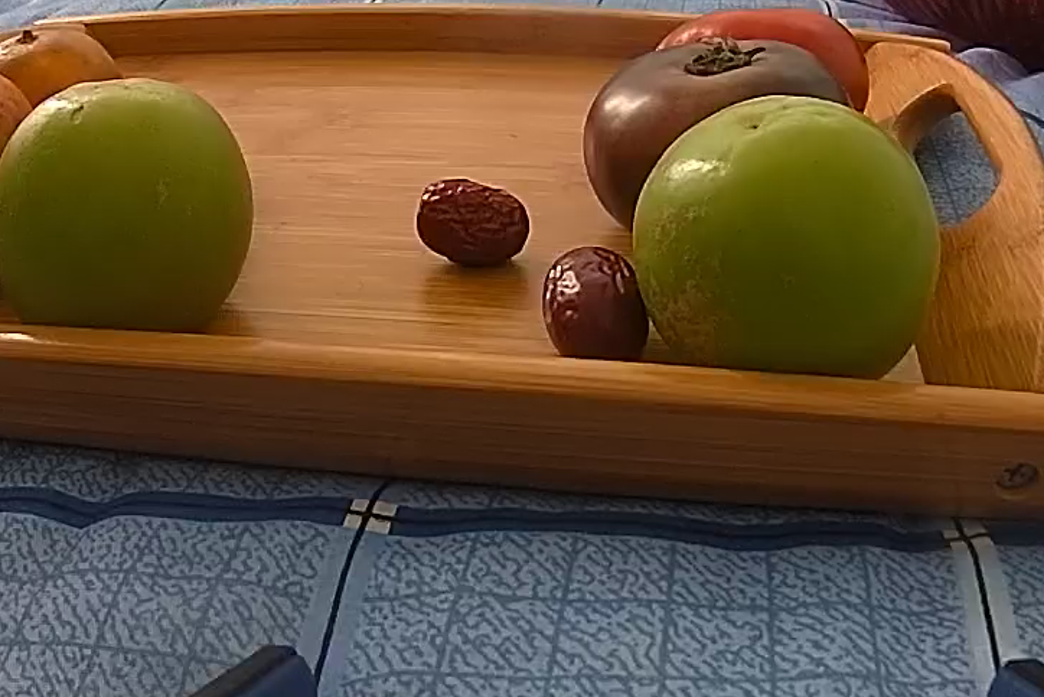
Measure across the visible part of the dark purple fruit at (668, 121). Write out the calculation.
True size: about 6.0 cm
Endpoints: (585, 166), (802, 49)
Size in the image = sqrt((802 - 585)^2 + (166 - 49)^2) = 247 px
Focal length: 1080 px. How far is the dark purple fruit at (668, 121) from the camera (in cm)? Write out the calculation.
Distance = focal length * true size / size in the image = 1080 * 6.0 / 247 = 26.2 cm
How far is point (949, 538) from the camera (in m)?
0.187
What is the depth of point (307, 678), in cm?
13.6
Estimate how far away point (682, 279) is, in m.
0.195
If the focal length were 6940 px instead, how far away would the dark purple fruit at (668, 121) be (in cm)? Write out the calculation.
Distance = focal length * true size / size in the image = 6940 * 6.0 / 247 = 168.6 cm
